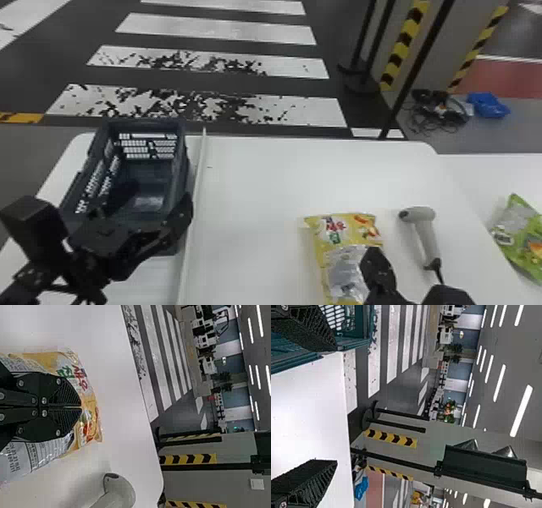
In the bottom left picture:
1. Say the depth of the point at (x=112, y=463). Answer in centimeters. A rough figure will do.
45 cm
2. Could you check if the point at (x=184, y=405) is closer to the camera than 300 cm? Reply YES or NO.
NO
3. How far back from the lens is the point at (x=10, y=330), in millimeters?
282 mm
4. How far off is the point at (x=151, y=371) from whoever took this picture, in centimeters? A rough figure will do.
296 cm
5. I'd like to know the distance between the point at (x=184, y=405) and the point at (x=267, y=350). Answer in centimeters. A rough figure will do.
468 cm
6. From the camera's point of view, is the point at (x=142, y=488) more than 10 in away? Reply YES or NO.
YES
